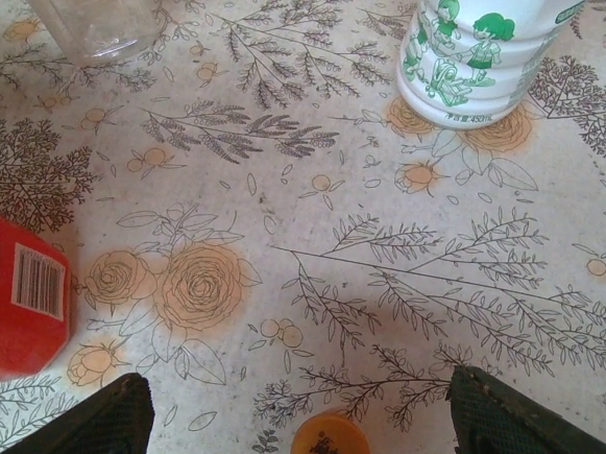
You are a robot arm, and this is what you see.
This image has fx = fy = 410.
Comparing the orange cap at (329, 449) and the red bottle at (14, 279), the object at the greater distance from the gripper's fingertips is the red bottle.
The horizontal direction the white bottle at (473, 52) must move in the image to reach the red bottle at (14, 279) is left.
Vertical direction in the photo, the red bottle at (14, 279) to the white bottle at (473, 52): up.
